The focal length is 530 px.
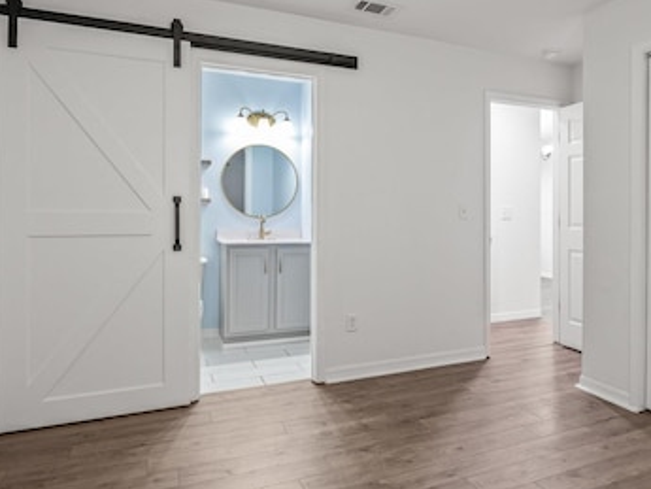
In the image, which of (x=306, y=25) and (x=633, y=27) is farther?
(x=306, y=25)

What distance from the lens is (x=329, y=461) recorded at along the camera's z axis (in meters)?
2.66

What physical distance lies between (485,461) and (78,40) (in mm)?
3216

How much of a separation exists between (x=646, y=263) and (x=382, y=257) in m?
1.83

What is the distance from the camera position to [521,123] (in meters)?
5.69

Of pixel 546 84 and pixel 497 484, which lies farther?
pixel 546 84

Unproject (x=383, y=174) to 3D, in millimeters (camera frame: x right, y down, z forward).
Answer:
(464, -534, 3946)

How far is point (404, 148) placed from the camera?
3985 millimetres

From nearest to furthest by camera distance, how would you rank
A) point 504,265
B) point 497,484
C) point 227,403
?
1. point 497,484
2. point 227,403
3. point 504,265

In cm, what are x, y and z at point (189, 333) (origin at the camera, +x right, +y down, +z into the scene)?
(-82, 55, 357)

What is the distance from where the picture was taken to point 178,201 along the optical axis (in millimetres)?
3475

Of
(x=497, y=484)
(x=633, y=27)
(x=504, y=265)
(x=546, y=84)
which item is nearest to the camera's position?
(x=497, y=484)

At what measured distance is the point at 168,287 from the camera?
3.51 metres

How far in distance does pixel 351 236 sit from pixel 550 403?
1761 mm

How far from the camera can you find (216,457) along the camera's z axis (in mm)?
2806

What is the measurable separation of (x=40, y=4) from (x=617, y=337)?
3.95 metres

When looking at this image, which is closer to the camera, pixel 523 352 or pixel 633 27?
pixel 633 27

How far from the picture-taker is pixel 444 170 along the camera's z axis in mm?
4099

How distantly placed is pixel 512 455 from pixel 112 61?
10.3ft

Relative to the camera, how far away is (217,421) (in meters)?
3.27

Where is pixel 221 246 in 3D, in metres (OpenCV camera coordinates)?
(-0.90, 0.00, 5.05)

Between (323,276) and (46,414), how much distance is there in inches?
69.9

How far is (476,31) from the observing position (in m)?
3.73
